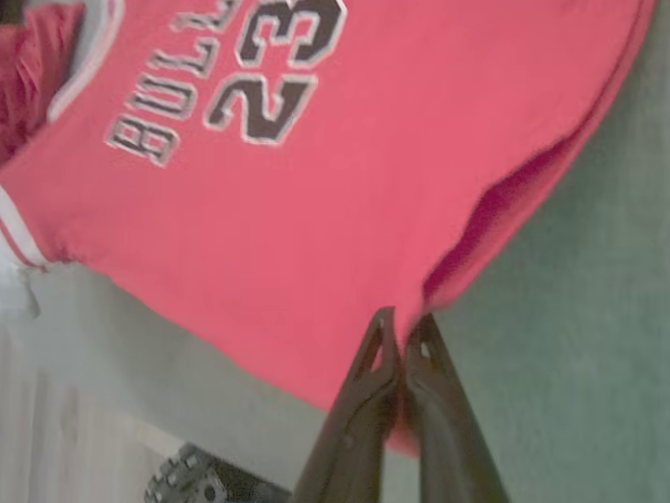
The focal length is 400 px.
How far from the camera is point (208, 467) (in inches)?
23.03

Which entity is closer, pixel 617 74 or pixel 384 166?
pixel 617 74

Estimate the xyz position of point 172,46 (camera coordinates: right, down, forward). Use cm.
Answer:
(-10.6, -13.5, 29.4)

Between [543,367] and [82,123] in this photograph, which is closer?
[543,367]

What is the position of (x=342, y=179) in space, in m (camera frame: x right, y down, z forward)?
(0.004, -0.034, 0.193)

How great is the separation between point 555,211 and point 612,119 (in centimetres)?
4.0

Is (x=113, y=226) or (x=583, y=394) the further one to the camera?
(x=113, y=226)

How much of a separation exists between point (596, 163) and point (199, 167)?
0.666 feet

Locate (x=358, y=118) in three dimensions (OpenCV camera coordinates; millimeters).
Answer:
(12, -63, 196)

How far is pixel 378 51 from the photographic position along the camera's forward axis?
20.0 centimetres

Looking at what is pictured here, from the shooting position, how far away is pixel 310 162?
20.6 cm

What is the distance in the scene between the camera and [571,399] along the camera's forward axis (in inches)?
5.69

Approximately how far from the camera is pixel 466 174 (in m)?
0.153

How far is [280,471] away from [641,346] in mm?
223

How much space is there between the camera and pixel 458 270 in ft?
0.463

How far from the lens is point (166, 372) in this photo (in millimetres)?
330

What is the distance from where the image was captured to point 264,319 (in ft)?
0.638

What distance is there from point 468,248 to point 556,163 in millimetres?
44

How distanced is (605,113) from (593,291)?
0.230ft

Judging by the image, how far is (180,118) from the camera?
26.6 centimetres

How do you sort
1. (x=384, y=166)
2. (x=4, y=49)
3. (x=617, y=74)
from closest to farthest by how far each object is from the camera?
(x=617, y=74)
(x=384, y=166)
(x=4, y=49)

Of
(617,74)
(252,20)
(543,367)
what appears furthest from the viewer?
(252,20)

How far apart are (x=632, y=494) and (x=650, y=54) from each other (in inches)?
6.64
